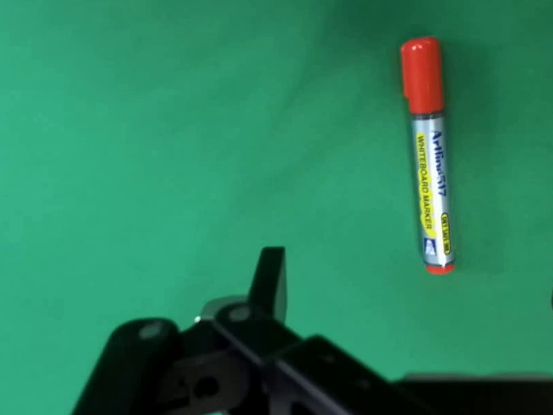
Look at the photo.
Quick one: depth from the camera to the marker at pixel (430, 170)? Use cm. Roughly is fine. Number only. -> 26
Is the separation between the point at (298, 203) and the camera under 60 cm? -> yep
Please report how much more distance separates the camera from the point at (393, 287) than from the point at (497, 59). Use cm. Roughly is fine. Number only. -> 6
